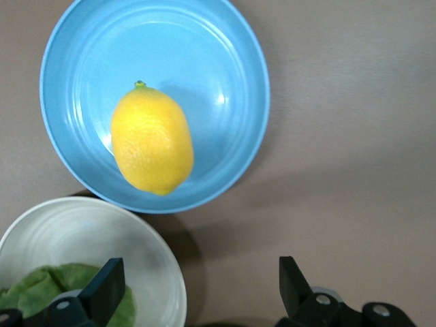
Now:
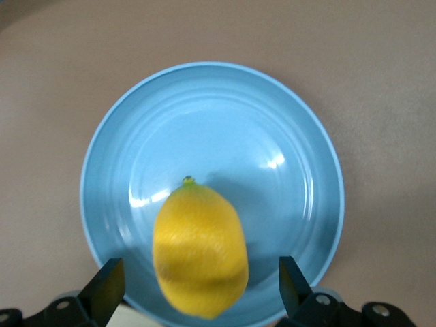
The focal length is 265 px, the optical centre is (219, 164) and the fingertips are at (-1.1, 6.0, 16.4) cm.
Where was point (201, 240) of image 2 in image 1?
[150, 125]
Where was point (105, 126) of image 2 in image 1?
[56, 37]
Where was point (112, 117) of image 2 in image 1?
[62, 28]
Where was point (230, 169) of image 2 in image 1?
[179, 78]
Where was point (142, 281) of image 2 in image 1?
[106, 179]
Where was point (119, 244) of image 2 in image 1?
[83, 149]
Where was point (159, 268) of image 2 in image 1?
[117, 153]
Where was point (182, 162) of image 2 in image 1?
[135, 72]
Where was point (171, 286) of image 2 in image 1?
[128, 166]
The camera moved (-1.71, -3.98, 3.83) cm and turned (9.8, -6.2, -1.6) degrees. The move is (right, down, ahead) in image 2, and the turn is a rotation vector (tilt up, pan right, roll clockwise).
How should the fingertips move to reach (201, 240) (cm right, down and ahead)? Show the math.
In image 1: (150, 125)
Lens distortion: small
With the camera's turn undone = (150, 125) rotated by (-9.8, 6.2, 1.6) degrees = (181, 170)
Shift in y = 170 - 240 = -70 px
Pixels from centre = 170 - 164 = 6 px
Depth = (focal length · move down - pixels from centre · move ahead) / shift = (265 · (-3.98) - 6 · 3.83) / (-70) = (-1054.7 - 22.98) / (-70) = -1077.68 / (-70) = 15.4 cm
Right of the camera = (x - centre x) · depth / focal length = (201 - 219) · 15.4 / 265 = -1.0 cm
Down from the camera = (y - centre y) · depth / focal length = (240 - 164) · 15.4 / 265 = 4.4 cm
Offset = (right, down, depth) - fingertips = (-1.0, 4.4, 15.4) - (-1.1, 6.0, 16.4) = (0.1, -1.6, -1.0) cm
Would closing now pinch that exact spot? maybe
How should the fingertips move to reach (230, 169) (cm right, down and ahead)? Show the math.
In image 1: (179, 78)
Lens distortion: small
With the camera's turn undone = (179, 78) rotated by (-9.8, 6.2, 1.6) degrees = (211, 126)
Shift in y = 126 - 169 = -43 px
Pixels from centre = 126 - 164 = -38 px
Depth = (focal length · move down - pixels from centre · move ahead) / shift = (265 · (-3.98) - (-38) · 3.83) / (-43) = (-1054.7 - (-145.54)) / (-43) = -909.16 / (-43) = 21.1 cm
Right of the camera = (x - centre x) · depth / focal length = (230 - 219) · 21.1 / 265 = 0.9 cm
Down from the camera = (y - centre y) · depth / focal length = (169 - 164) · 21.1 / 265 = 0.4 cm
Offset = (right, down, depth) - fingertips = (0.9, 0.4, 21.1) - (-1.1, 6.0, 16.4) = (2.0, -5.6, 4.7) cm
Would closing now pinch that exact spot? no
